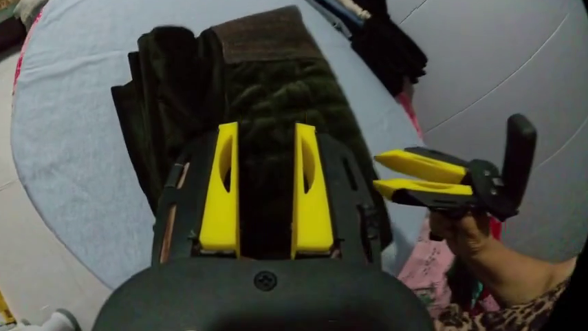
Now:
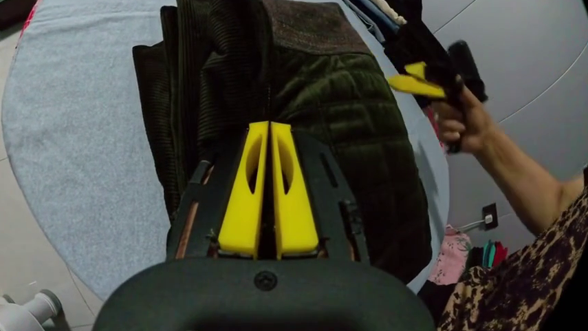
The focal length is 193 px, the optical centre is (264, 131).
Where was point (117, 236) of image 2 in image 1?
[117, 236]
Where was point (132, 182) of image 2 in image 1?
[124, 194]
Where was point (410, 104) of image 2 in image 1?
[379, 95]
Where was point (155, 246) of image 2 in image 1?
[146, 242]
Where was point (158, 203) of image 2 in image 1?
[145, 208]
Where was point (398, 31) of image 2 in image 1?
[363, 25]
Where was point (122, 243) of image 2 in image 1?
[121, 241]
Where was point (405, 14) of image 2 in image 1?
[369, 8]
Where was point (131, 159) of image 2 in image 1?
[121, 177]
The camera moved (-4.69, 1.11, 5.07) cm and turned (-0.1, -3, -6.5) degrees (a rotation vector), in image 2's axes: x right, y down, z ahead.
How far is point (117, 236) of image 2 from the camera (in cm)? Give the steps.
In image 1: (117, 236)
Lens distortion: too large to triangulate
Estimated depth ≈ 12.3 cm
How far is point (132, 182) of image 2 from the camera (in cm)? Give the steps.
In image 1: (124, 194)
Lens distortion: too large to triangulate
Estimated depth ≈ 14.9 cm
